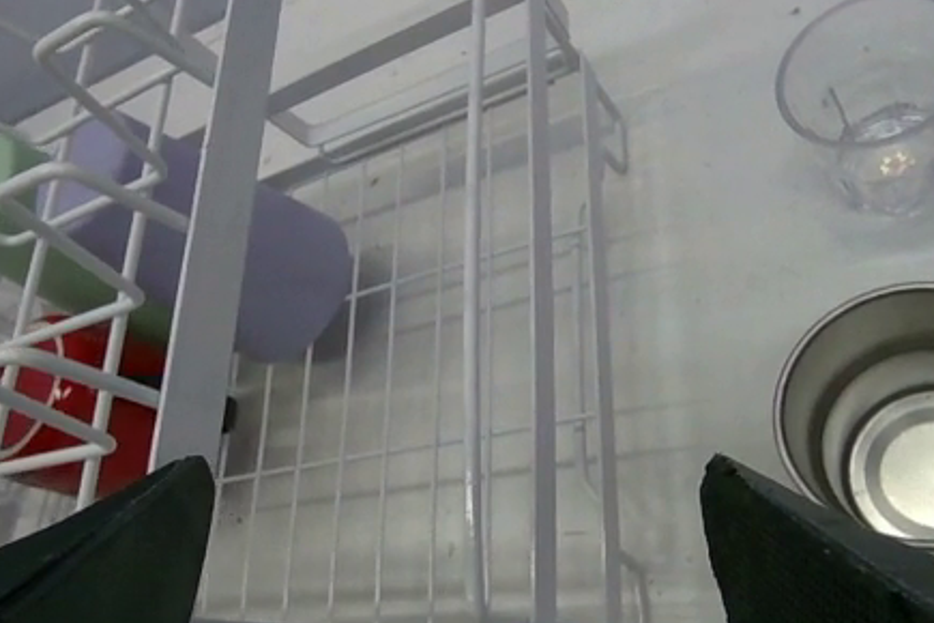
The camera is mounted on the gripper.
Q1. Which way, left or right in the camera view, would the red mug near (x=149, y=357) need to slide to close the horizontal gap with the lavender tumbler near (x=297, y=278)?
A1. right

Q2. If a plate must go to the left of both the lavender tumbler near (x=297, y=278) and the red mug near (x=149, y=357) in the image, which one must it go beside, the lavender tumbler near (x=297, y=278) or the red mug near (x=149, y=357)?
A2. the red mug

